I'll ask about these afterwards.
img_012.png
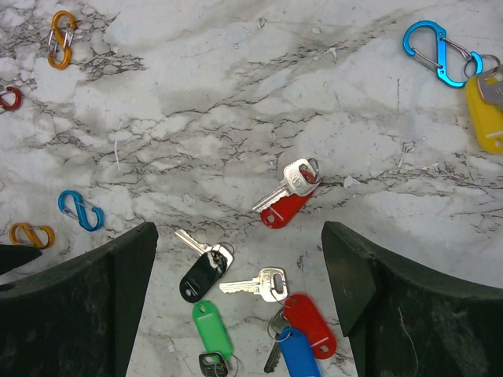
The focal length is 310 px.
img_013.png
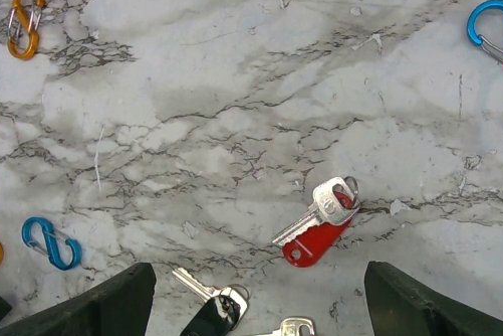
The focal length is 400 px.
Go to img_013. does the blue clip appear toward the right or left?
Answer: left
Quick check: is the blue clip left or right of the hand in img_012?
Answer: left
